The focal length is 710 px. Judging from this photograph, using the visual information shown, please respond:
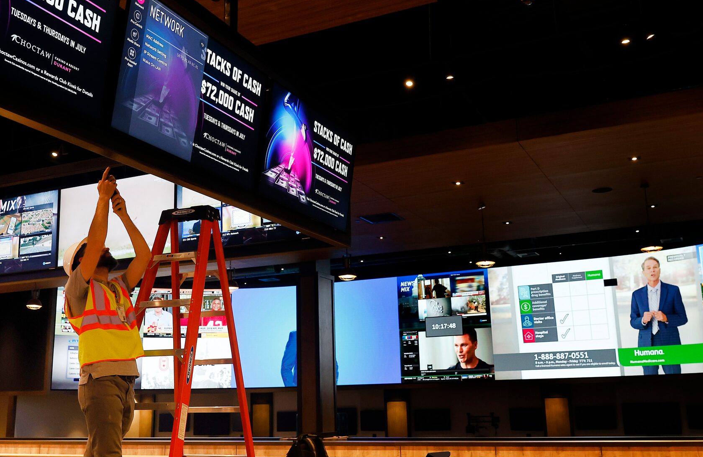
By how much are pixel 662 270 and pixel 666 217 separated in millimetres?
1269

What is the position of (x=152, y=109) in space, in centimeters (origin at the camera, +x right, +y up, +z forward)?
(-82, 50, 289)

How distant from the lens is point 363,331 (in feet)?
39.8

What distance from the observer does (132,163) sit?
2.78 metres

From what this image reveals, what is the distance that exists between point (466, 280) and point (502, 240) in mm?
876

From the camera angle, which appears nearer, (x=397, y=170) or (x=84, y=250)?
(x=84, y=250)

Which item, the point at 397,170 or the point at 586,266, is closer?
the point at 397,170

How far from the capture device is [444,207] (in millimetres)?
8581

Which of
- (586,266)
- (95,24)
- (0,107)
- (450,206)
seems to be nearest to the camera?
(0,107)

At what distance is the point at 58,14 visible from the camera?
94.8 inches

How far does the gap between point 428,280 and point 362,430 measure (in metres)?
4.76

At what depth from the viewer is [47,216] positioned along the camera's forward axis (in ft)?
19.5

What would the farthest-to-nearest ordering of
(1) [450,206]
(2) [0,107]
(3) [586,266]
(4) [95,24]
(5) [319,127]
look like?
(3) [586,266] → (1) [450,206] → (5) [319,127] → (4) [95,24] → (2) [0,107]

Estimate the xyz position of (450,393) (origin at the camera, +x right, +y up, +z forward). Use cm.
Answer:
(202, -336, 1461)

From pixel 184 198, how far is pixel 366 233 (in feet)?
14.4

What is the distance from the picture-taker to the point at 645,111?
605 cm

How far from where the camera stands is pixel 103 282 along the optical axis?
9.22 feet

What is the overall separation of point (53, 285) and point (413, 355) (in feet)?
23.1

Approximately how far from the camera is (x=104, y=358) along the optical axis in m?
2.70

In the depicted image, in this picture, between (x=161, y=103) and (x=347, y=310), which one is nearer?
(x=161, y=103)

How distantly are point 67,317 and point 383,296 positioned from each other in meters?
9.35

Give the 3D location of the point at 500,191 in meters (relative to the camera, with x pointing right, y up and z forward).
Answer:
(1.67, 0.41, 8.03)

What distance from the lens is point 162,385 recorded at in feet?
41.4
